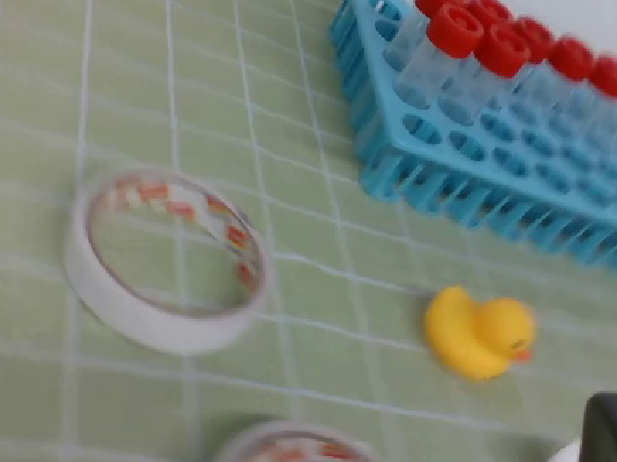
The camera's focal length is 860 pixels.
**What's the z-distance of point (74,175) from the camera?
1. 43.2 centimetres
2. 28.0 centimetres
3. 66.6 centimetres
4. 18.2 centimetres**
1

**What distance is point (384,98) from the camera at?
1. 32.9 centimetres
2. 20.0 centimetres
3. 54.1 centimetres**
3

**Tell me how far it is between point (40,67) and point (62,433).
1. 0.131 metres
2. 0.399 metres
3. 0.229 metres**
3

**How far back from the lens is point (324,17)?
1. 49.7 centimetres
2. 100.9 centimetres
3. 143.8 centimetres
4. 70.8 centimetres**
4

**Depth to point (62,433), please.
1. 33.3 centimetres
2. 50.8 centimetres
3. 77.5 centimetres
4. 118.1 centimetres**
1

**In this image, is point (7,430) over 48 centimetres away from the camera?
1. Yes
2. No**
2

